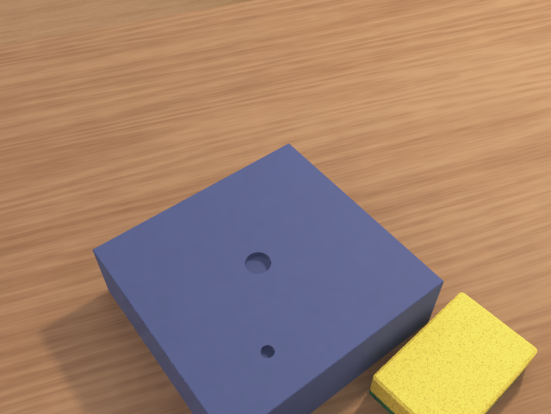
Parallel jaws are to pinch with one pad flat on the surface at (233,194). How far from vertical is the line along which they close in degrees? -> Around 0 deg.
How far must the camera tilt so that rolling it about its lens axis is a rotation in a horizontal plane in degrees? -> Around 40 deg.
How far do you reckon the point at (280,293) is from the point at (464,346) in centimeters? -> Around 15 centimetres.
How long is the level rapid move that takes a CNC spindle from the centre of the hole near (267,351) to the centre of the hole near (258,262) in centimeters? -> Around 8 centimetres.
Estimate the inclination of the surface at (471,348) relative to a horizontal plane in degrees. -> Around 0 deg.
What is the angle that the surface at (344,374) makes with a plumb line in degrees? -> Around 0 deg.
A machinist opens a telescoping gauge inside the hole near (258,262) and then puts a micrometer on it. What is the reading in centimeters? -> Around 2 centimetres.
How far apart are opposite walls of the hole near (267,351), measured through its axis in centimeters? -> Around 1 centimetre.
